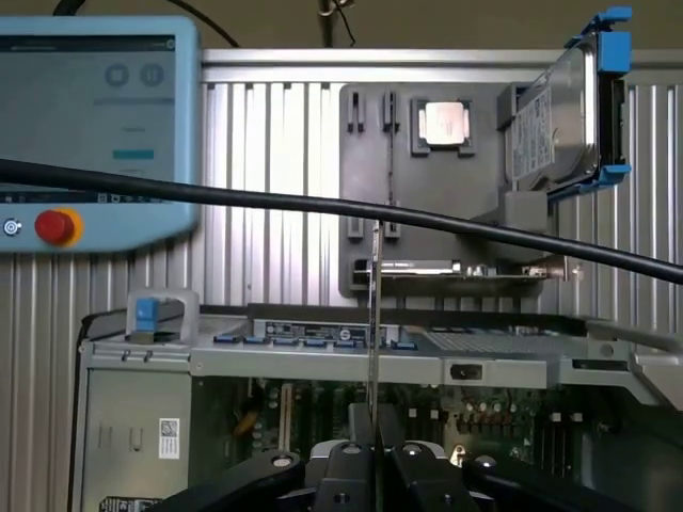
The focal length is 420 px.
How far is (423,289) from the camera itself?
1.406ft

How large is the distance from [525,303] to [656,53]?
29.7cm

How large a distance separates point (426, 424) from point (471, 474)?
1.109ft

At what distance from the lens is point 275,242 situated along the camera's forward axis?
43.3cm

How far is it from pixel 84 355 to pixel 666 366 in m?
0.37

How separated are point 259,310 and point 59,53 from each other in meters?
0.32

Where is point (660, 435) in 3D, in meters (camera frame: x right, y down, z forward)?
(0.236, 0.129, 0.306)

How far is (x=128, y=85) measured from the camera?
403 millimetres

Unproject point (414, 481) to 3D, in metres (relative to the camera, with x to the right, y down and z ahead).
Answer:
(0.015, 0.044, 0.084)

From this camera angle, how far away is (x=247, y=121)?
1.437 ft

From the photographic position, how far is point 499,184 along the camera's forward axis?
427mm

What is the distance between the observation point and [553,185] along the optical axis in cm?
33.5

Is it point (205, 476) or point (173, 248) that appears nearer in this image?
point (205, 476)

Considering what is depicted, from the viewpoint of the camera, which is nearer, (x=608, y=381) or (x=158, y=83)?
(x=608, y=381)

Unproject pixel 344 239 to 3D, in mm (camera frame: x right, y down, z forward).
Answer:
(4, -22, 429)

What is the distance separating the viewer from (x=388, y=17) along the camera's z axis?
1290 mm

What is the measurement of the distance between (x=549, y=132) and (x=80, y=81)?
1.416 ft

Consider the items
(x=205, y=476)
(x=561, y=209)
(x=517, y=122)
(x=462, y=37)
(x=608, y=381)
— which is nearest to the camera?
(x=608, y=381)

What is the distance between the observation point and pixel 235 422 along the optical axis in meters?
0.36

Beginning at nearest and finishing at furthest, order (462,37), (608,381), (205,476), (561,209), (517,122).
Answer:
(608,381) → (205,476) → (517,122) → (561,209) → (462,37)

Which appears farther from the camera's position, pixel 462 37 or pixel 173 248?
pixel 462 37

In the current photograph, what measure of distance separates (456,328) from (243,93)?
1.063 ft

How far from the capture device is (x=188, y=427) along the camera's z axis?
0.26 metres
